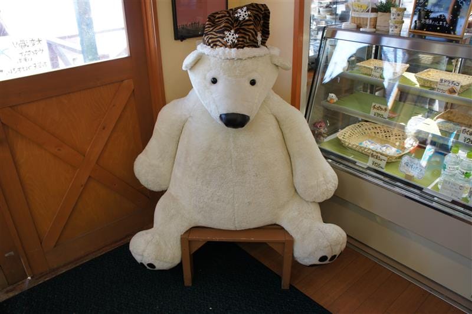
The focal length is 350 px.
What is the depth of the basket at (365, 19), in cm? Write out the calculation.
Opposite edges: (350, 19), (376, 20)
Real size ≈ 15.6 cm
Size in the image = √((376 - 350)² + (20 - 19)²) = 26 px
Depth = focal length · real size / size in the image = 350 · 15.6 / 26 = 210.0 cm
